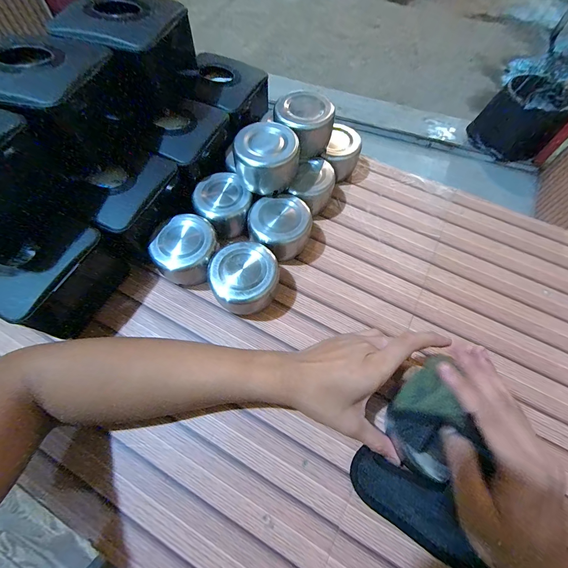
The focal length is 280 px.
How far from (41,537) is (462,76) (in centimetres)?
284.9

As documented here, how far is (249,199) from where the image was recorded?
0.374 meters

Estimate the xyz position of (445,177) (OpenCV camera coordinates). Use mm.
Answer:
(839, -553, 1461)

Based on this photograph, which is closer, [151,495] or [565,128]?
[151,495]

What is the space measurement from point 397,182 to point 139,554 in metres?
0.559

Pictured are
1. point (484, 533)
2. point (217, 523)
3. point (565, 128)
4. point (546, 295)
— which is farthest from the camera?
point (565, 128)

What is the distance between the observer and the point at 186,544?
25.5 centimetres

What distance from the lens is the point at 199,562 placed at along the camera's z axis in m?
0.250

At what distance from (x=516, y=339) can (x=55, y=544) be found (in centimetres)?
77.7

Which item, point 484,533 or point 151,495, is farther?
point 151,495

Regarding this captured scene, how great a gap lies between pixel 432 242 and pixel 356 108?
5.262 ft

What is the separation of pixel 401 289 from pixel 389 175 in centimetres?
21.3

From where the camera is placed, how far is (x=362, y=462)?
0.281 metres

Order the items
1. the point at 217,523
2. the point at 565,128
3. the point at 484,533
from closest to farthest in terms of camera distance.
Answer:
the point at 484,533 < the point at 217,523 < the point at 565,128

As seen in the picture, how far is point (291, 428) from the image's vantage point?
0.297m

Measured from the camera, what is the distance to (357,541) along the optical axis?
25.8cm

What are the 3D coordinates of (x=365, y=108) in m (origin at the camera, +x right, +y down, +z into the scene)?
(0.485, -1.050, 1.681)

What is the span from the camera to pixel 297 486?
0.904 feet

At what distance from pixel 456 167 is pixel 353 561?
5.779ft

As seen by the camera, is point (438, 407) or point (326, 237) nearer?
point (438, 407)

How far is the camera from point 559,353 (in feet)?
1.109

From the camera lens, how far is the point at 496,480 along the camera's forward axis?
20.6 centimetres

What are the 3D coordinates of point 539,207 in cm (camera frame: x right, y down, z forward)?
(120.4, -36.0, 132.2)
